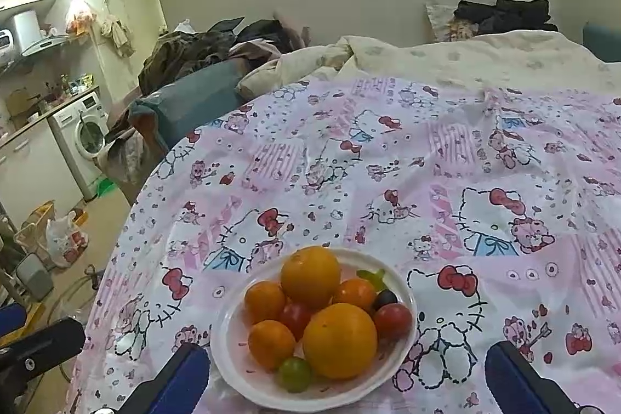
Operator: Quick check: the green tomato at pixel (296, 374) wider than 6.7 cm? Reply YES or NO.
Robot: NO.
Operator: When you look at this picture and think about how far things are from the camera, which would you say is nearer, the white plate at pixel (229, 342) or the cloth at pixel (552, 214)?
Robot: The white plate is closer to the camera.
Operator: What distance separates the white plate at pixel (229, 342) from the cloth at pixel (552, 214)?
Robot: 39.2 cm or so.
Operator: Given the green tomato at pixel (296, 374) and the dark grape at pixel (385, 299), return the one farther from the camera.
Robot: The dark grape is deeper.
